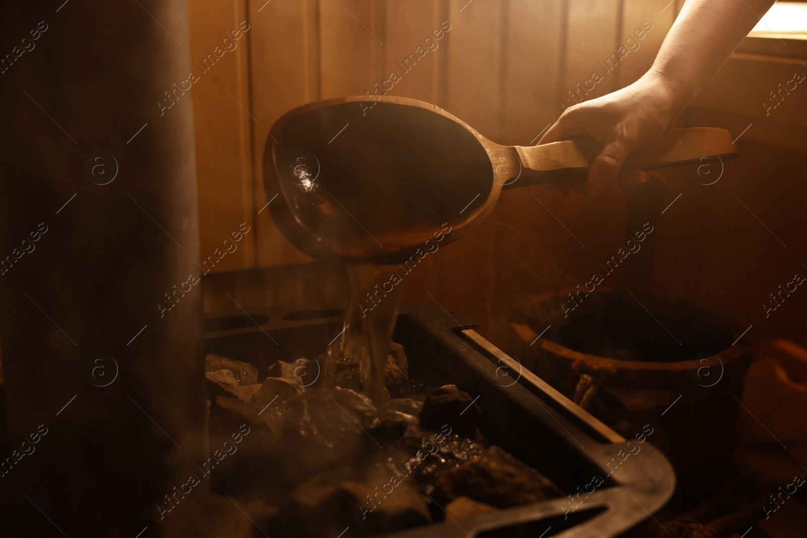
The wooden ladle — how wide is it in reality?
roughly 0.122 meters
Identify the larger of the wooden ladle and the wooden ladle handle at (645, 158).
The wooden ladle is the bigger object.
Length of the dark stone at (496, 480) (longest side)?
My estimate is 0.086 meters.
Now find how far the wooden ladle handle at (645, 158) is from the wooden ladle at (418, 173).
Around 0.198 meters.
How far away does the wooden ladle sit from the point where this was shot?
It's 0.830 meters away.
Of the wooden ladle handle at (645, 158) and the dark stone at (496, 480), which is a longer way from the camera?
The farther one is the wooden ladle handle.
